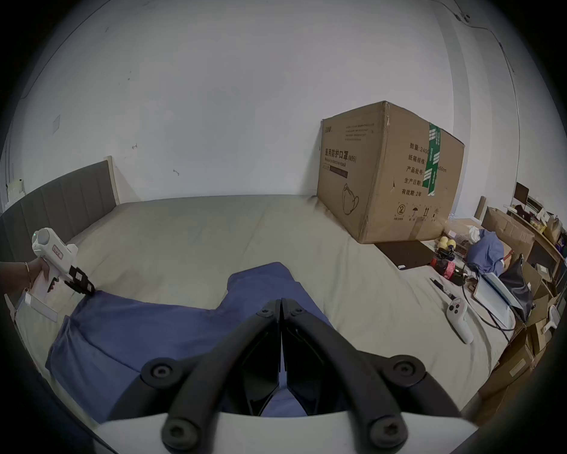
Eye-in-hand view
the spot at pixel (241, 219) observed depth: 70 centimeters
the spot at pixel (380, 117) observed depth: 40 centimeters
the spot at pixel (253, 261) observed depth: 46 centimeters
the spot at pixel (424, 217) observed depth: 56 centimeters
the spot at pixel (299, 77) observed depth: 76 centimeters
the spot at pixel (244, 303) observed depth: 33 centimeters
